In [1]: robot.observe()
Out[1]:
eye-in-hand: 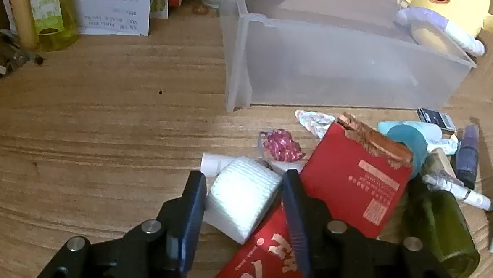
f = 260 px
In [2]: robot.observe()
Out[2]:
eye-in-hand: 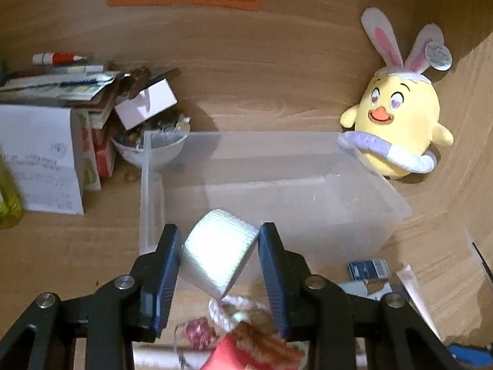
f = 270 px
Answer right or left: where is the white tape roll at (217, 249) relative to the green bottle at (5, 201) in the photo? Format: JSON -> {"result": "right"}
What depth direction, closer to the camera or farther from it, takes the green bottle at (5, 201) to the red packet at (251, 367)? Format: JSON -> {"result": "closer"}
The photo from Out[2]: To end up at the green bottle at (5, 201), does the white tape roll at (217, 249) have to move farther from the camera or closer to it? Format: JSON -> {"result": "farther"}
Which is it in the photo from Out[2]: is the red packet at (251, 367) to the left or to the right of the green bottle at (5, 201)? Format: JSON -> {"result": "right"}
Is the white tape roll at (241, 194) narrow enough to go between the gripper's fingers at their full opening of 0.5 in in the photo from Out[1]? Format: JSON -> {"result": false}
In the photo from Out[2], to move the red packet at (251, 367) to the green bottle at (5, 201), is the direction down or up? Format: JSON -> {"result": "up"}
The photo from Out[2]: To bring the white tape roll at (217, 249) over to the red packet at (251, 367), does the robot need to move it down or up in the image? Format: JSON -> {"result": "down"}
